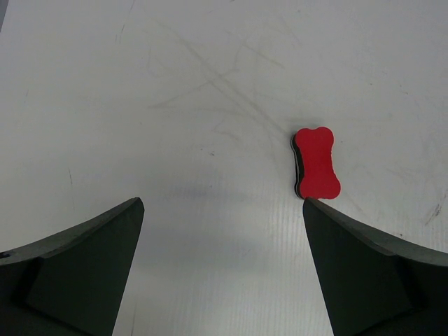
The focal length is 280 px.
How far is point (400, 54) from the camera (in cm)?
29.8
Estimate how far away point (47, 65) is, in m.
0.301
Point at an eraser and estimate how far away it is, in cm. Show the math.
Location: (316, 162)
Opposite edges: (295, 165), (331, 162)
Size in pixels = √((331 - 295)² + (165 - 162)²) = 36 px
Physical size ≈ 3.4 cm
Depth = focal length · physical size / size in pixels = 280 · 3.4 / 36 = 26.4 cm
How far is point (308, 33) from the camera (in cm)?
30.2
